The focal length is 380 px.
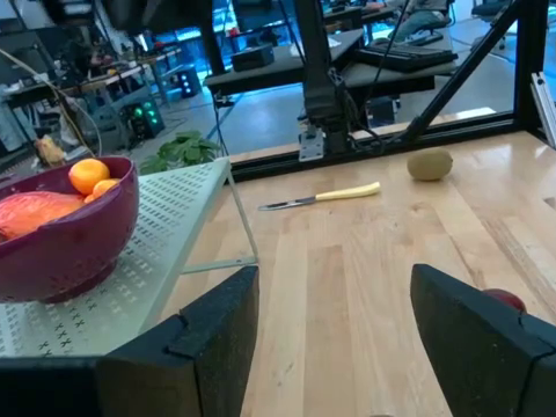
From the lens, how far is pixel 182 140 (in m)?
0.72

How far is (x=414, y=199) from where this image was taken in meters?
0.58

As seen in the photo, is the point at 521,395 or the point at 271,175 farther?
the point at 271,175

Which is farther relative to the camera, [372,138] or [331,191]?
[372,138]

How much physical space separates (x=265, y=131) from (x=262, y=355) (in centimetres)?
318.7

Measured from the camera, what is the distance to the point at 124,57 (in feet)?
15.91

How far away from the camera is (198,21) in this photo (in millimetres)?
289

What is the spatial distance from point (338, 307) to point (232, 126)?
3.65 meters

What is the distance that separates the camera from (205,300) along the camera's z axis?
82mm

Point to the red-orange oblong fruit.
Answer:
(27, 217)

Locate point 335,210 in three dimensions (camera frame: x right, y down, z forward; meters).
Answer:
(0.094, 0.003, 0.609)

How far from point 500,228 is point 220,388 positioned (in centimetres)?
49.4

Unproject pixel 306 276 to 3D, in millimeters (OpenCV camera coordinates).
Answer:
(37, 87, 481)

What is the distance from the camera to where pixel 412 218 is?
535 millimetres

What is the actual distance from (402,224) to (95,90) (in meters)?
4.75

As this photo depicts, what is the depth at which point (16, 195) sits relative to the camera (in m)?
0.30

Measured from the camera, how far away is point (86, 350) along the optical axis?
0.23 meters

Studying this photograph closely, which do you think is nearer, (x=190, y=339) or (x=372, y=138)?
(x=190, y=339)
